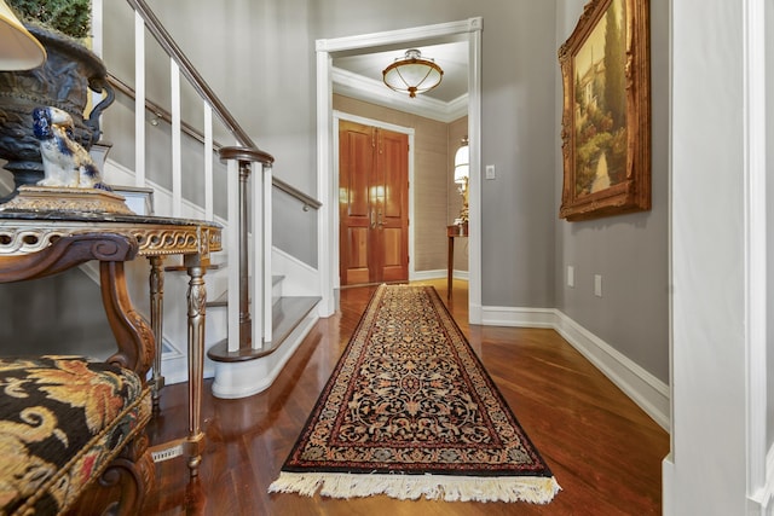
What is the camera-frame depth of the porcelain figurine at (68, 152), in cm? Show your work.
Edge pixels: (56, 107), (56, 187)
Real size parallel to the image plane ≈ 19.4 cm
Size in the image = 187 − 107 = 80 px
Focal length ≈ 310 px
Distance = focal length × real size ÷ size in the image = 310 × 19.4 ÷ 80 = 75.2 cm
